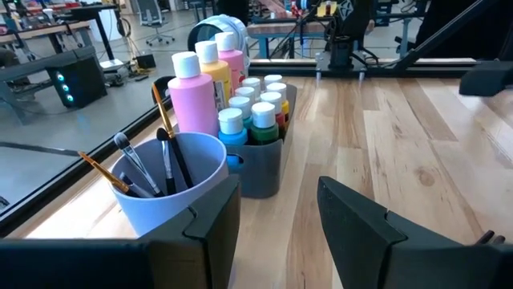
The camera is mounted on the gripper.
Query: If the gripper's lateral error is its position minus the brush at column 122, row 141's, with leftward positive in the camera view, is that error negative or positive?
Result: Negative.
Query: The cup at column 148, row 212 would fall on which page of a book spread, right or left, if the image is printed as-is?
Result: Left.
